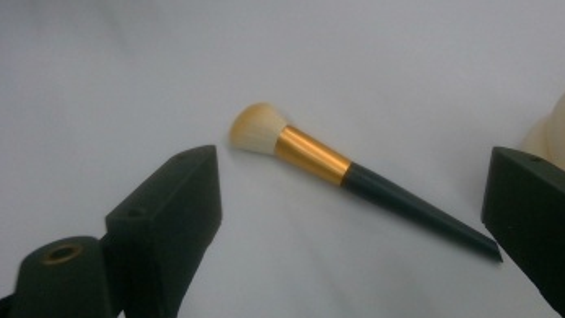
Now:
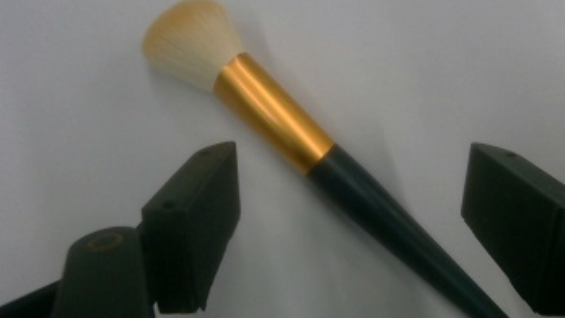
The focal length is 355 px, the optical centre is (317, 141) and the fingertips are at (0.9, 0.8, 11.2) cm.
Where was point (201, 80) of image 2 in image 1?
[267, 144]
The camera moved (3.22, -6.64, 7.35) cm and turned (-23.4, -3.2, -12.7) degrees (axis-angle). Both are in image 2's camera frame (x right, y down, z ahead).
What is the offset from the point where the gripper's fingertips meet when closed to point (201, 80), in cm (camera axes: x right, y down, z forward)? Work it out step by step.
In image 1: (267, 144)
Lens distortion: small
Without the rotation = (267, 144) rotated by (23.4, 3.2, 12.7) degrees = (301, -18)
Shift in x = 301 - 201 = 100 px
Pixels from centre = 301 - 317 = -16 px
Depth = (focal length * move right - pixels from centre * move ahead) / shift = (355 * 3.22 - (-16) * 7.35) / 100 = (1143.1 - (-117.6)) / 100 = 1260.7 / 100 = 12.6 cm
Right of the camera = (x - centre x) * depth / focal length = (201 - 317) * 12.6 / 355 = -4.1 cm
Down from the camera = (y - centre y) * depth / focal length = (80 - 141) * 12.6 / 355 = -2.2 cm
From the fingertips = (right, down, depth) - fingertips = (-4.1, -2.2, 12.6) - (0.9, 0.8, 11.2) = (-5.0, -3.0, 1.4) cm
Is that point where the fingertips would close? no
